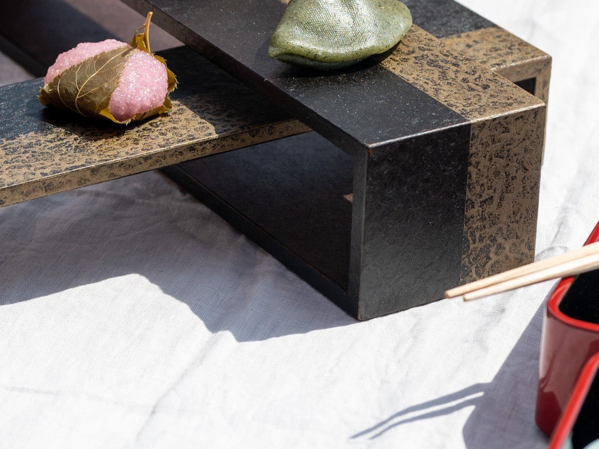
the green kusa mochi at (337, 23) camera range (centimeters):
91.2
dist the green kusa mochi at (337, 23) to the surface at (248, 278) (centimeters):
11.8
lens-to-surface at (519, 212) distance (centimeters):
90.8
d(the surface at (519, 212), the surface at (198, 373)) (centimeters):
15.8
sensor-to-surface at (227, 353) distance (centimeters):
88.0
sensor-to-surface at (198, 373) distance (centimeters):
86.8
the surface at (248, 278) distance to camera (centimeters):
93.0
